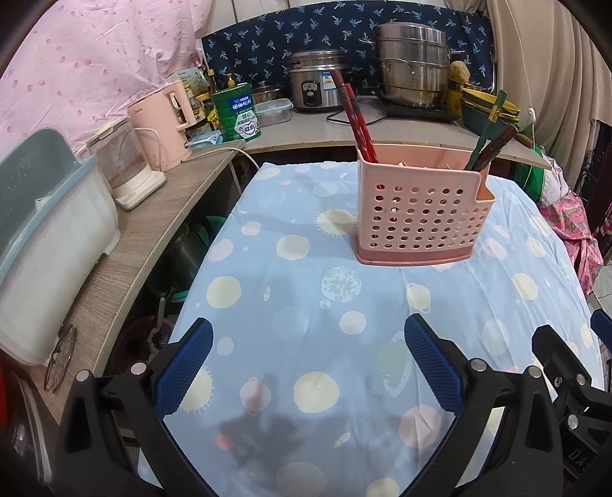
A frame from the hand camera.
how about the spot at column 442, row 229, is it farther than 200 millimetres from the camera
yes

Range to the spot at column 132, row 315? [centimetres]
about 53.1 centimetres

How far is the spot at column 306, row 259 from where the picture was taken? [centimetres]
about 32.5 centimetres

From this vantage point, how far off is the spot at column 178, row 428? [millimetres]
about 178 millimetres

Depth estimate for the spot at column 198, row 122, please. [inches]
about 28.9 inches

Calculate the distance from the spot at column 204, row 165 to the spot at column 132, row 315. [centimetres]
about 47.9 centimetres

